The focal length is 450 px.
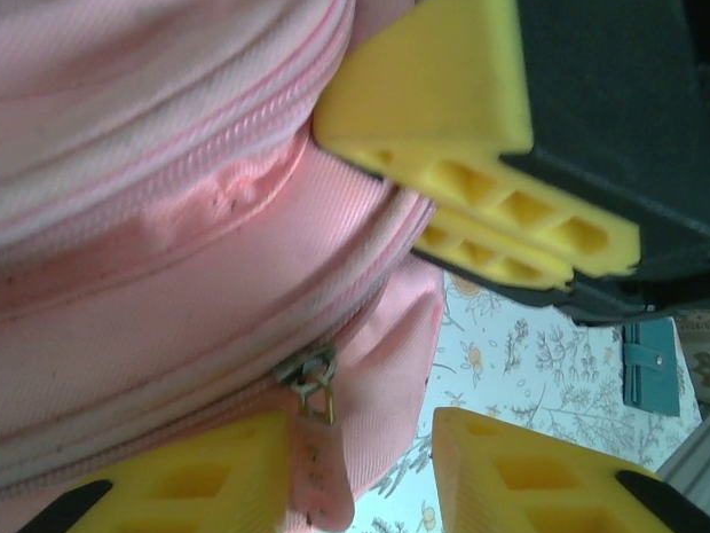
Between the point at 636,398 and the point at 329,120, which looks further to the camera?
the point at 636,398

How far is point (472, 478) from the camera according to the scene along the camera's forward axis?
2.52 inches

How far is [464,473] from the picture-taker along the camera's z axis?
0.068 metres

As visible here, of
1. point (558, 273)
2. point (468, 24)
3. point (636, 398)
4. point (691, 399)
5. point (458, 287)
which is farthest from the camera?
point (691, 399)

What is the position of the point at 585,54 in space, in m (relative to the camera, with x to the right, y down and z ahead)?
(0.035, -0.033, 0.068)

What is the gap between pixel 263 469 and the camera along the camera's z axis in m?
0.069

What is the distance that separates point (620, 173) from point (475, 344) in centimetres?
29.7

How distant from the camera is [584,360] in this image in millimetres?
424

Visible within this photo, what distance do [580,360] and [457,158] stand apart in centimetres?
41.6

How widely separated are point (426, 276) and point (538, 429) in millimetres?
318

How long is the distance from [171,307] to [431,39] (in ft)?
0.204

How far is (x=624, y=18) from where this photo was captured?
0.069m

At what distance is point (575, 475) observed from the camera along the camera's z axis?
64 mm

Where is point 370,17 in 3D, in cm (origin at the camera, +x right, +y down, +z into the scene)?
(0.3, -4.8, 8.6)

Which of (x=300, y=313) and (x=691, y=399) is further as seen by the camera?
(x=691, y=399)

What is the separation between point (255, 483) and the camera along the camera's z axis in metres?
0.064

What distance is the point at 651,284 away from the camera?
0.098 metres

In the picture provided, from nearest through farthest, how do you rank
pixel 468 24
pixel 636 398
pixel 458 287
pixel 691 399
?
pixel 468 24 → pixel 458 287 → pixel 636 398 → pixel 691 399

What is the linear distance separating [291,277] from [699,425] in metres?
0.648

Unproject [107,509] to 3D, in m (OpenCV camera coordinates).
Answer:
(-0.032, 0.032, 0.058)

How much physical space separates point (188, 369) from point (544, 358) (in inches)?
14.83

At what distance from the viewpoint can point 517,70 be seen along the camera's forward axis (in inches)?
2.60

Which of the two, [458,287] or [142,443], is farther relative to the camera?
[458,287]
